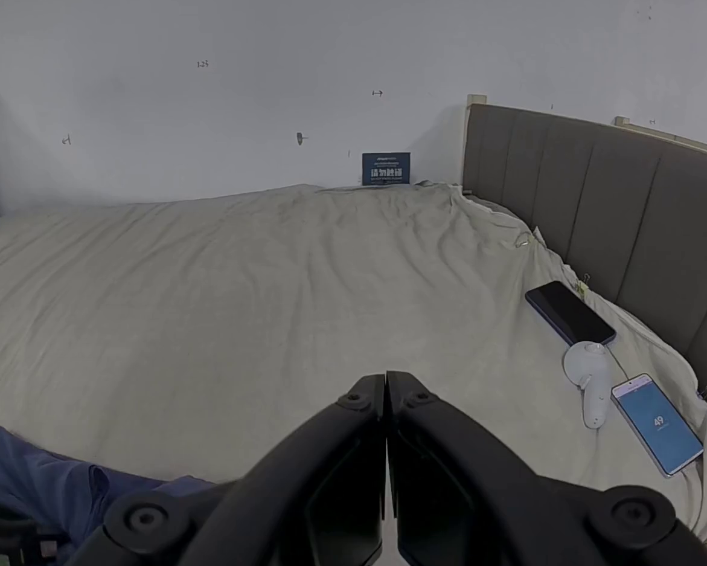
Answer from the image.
[request] Report the depth value at the spot at (665, 246). Measure in cm. Return JSON.
[reply] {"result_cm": 35.4}
[request] What's the camera's distance to the spot at (512, 418) (cm)? Return JSON.
[reply] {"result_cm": 36.5}
[request] What's the z-distance of the spot at (492, 345) from the camera (cm)? Return JSON.
[reply] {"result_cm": 46.6}
[request] What is the distance between the spot at (186, 288) and the spot at (665, 246), measured point to point (cm)? Return JSON.
[reply] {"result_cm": 80.2}
[request] Tell me which of the spot at (606, 11) and the spot at (608, 437) is more distant from the lens. Return JSON.
[reply] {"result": "spot at (606, 11)"}
